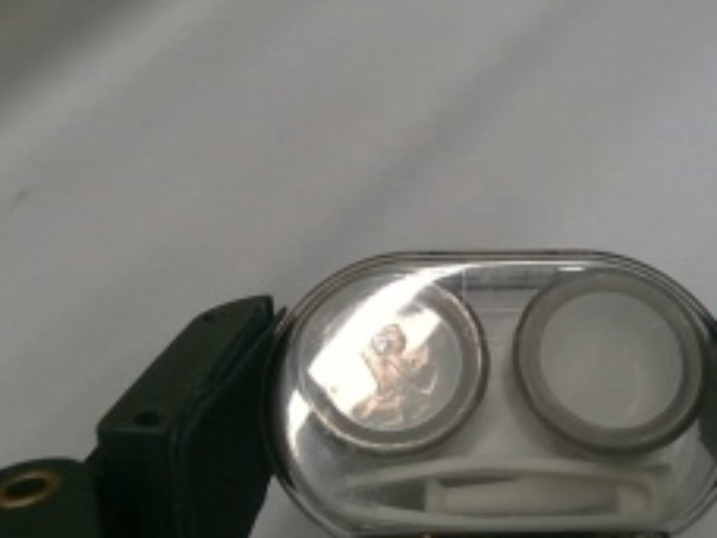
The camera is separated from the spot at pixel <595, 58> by seven inches.
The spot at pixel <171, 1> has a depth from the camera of seven inches.
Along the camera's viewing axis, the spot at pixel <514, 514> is three inches out.
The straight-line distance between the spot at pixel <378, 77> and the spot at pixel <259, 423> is four inches.
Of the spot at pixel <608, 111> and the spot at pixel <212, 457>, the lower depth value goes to the spot at pixel <212, 457>.
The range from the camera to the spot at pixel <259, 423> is three inches.
